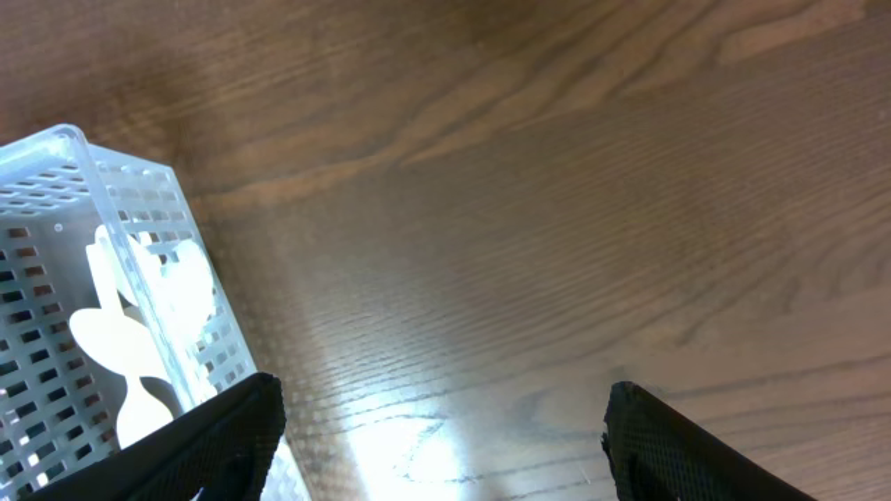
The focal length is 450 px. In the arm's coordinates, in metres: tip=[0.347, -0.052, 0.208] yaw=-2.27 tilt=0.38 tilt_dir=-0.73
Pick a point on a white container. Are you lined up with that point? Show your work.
White container: at (63, 169)
Where the gripper would land: (439, 282)
Offset right in the image ≈ -0.206 m
Offset up in the image ≈ 0.070 m
Image right, in the arm's axes = (cos(yaw), sin(yaw)) = (cos(-2.27), sin(-2.27)) = (-0.644, -0.765)
Image up, in the arm's axes = (-sin(yaw), cos(yaw)) = (0.765, -0.644)
Move = offset right · image right + offset up · image up = -0.206 · (-0.644, -0.765) + 0.070 · (0.765, -0.644) = (0.186, 0.113) m
New position = tip + move = (0.347, -0.052) + (0.186, 0.113) = (0.533, 0.061) m
Distance to move = √(0.186² + 0.113²) = 0.218 m
Lined up (within 0.02 m)? 0.218 ≥ 0.02, so no
